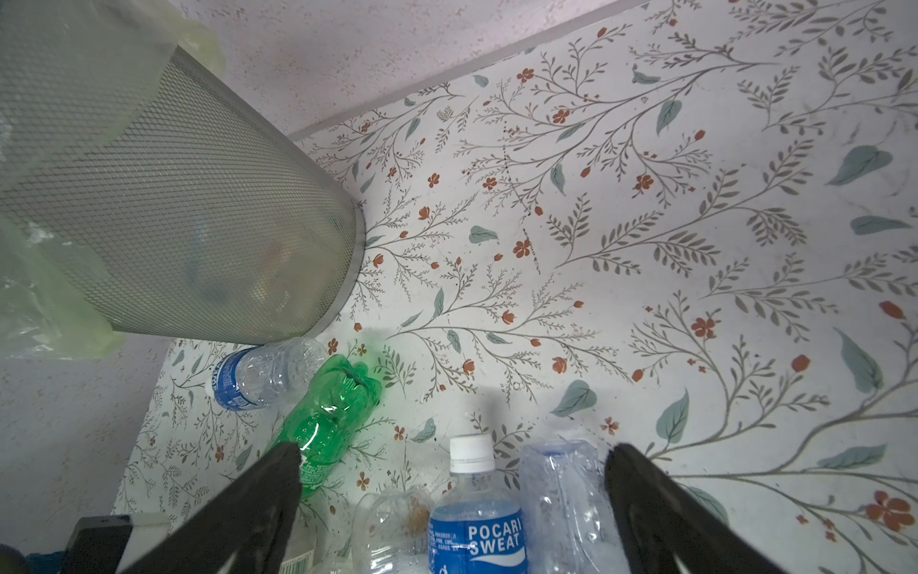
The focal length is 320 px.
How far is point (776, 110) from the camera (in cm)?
23.4
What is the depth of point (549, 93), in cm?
33.6
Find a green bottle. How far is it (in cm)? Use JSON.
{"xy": [326, 417], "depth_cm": 28.8}
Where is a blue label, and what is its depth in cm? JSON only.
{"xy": [470, 546], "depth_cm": 18.5}
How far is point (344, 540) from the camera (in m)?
0.293
